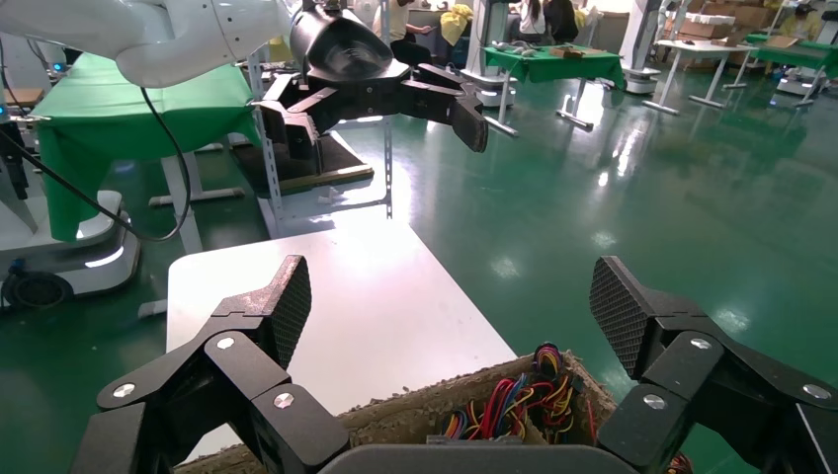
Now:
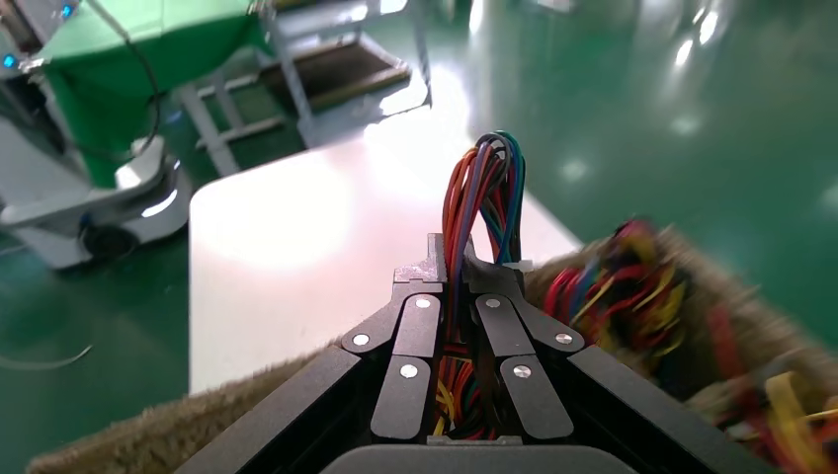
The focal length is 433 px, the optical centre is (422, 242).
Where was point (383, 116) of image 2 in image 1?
[347, 205]
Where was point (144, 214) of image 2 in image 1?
[84, 267]
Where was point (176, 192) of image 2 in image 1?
[123, 248]
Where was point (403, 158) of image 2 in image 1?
[371, 256]
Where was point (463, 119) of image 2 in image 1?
[413, 215]
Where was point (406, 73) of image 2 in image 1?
[370, 172]
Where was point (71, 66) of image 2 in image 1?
[65, 126]
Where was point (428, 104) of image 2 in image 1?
[387, 203]
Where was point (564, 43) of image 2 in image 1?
[505, 162]
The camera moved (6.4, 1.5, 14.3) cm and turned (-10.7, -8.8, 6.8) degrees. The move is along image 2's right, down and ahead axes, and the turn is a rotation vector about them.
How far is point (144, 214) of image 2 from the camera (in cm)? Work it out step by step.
In image 1: (84, 267)
Lens distortion: small
Corrected for the turn = (84, 267) rotated by (10.7, 8.8, -6.8) degrees = (181, 220)
Parallax in x = 181 - 144 = 37 px
Pixels from centre = 181 - 422 = -241 px
Depth = (focal length * move right - pixels from centre * move ahead) / parallax = (433 * 6.4 - (-241) * 14.3) / 37 = (2771.2 - (-3446.3)) / 37 = 6217.5 / 37 = 168.0 cm
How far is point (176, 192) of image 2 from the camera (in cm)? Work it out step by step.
In image 1: (123, 248)
Lens distortion: small
Corrected for the turn = (123, 248) rotated by (10.7, 8.8, -6.8) degrees = (209, 199)
Parallax in x = 209 - 176 = 33 px
Pixels from centre = 209 - 422 = -213 px
Depth = (focal length * move right - pixels from centre * move ahead) / parallax = (433 * 6.4 - (-213) * 14.3) / 33 = (2771.2 - (-3045.9)) / 33 = 5817.1 / 33 = 176.3 cm
